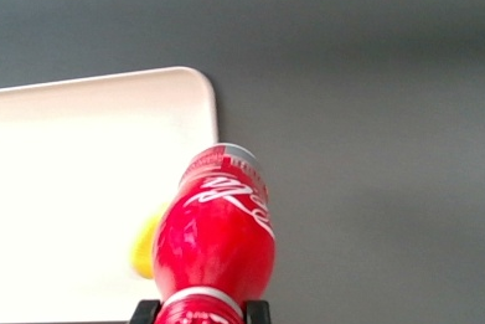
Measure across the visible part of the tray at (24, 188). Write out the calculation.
True size: about 26.7 cm
Opposite edges: (55, 82), (72, 322)
Size in pixels = sqrt((72 - 55)^2 + (322 - 82)^2) = 241 px
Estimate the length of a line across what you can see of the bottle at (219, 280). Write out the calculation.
True size: about 4.0 cm
Opposite edges: (153, 271), (266, 287)
Size in pixels = sqrt((266 - 153)^2 + (287 - 271)^2) = 114 px
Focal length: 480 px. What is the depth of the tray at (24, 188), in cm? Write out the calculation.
Distance = focal length * true size / size in pixels = 480 * 26.7 / 241 = 53.2 cm
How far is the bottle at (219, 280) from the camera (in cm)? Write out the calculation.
Distance = focal length * true size / size in pixels = 480 * 4.0 / 114 = 16.8 cm
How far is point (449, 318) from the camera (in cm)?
46.4
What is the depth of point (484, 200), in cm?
46.2
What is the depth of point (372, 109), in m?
0.481
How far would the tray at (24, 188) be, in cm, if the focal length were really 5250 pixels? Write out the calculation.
Distance = focal length * true size / size in pixels = 5250 * 26.7 / 241 = 581.6 cm
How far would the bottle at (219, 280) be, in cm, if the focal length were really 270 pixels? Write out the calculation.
Distance = focal length * true size / size in pixels = 270 * 4.0 / 114 = 9.5 cm
